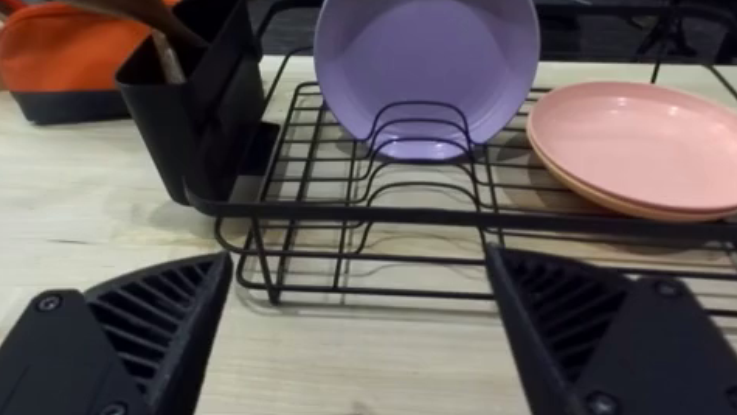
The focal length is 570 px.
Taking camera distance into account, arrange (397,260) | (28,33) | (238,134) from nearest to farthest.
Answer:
(397,260) < (238,134) < (28,33)

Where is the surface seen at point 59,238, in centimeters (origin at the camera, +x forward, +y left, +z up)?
(41.4, 22.9, -2.3)

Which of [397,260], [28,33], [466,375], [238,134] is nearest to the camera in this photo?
[466,375]

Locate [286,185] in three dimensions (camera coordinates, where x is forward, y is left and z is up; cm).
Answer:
(46.2, 6.7, 1.8)

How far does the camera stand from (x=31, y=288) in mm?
376

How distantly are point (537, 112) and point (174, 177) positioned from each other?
28.4cm

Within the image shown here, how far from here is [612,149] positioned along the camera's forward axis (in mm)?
461

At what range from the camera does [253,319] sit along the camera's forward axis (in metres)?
0.36

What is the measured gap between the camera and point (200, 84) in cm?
34.4

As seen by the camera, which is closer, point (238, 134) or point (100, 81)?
point (238, 134)

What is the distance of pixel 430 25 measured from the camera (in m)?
0.45

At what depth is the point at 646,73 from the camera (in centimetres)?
61.7

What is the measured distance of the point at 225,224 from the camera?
42.6cm

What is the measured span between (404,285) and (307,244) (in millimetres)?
77

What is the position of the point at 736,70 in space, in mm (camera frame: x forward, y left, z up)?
(622, -395, 147)

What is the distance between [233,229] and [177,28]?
0.479 ft

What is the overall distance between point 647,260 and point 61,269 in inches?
16.07

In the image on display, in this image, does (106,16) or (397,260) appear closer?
(397,260)

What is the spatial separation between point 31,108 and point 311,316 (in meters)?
0.36

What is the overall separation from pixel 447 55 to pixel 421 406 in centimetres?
27.9

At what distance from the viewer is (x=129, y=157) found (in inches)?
19.40

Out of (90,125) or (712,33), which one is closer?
(90,125)

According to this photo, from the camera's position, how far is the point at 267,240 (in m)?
0.41
